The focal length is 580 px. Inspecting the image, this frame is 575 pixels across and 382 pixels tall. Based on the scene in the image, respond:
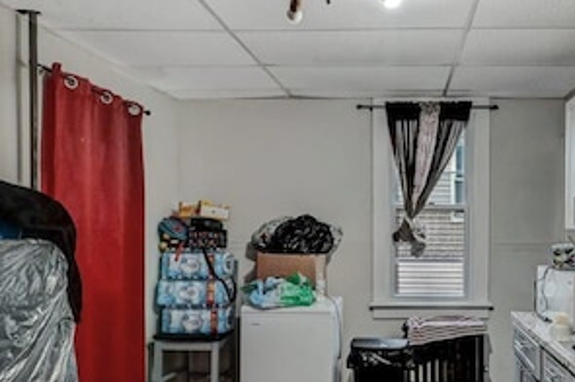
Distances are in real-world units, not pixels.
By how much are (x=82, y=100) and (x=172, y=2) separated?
100 cm

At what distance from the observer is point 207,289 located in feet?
14.2

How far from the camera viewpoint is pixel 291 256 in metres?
4.30

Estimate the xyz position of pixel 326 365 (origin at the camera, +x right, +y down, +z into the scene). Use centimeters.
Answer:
(28, 117, 382)

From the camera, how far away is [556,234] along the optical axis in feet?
14.0

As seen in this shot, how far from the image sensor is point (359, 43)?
3.28 m

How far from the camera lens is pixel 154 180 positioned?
14.9 ft

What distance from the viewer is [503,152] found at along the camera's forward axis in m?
4.40

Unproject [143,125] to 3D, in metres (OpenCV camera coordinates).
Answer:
(-0.99, -0.46, 4.42)

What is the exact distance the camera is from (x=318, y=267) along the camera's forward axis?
4.30 meters

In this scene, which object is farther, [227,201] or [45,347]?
[227,201]

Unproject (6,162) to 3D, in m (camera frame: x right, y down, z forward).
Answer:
(-1.32, -0.13, 3.11)

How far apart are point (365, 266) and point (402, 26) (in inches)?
85.9

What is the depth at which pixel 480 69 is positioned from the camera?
366cm

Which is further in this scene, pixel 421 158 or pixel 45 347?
pixel 421 158

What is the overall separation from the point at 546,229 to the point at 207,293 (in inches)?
104

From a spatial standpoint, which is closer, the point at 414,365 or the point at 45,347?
the point at 45,347

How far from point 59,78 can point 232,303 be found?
194 centimetres

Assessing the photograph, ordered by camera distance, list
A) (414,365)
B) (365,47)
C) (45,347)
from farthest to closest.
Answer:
1. (414,365)
2. (365,47)
3. (45,347)

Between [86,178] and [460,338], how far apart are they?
2.77 meters

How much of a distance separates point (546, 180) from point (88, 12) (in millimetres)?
3362

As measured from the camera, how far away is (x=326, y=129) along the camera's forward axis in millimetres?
4682

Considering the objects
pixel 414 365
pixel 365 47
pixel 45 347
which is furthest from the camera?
pixel 414 365
